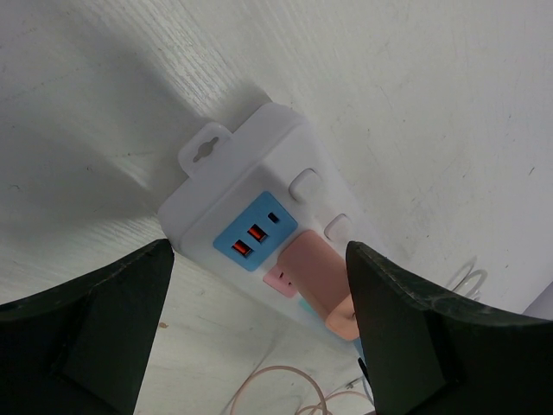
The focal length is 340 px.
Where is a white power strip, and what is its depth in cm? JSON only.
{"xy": [254, 168], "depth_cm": 13.9}
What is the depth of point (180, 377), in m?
0.24
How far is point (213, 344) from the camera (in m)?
0.24
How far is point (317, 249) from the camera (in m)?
0.16
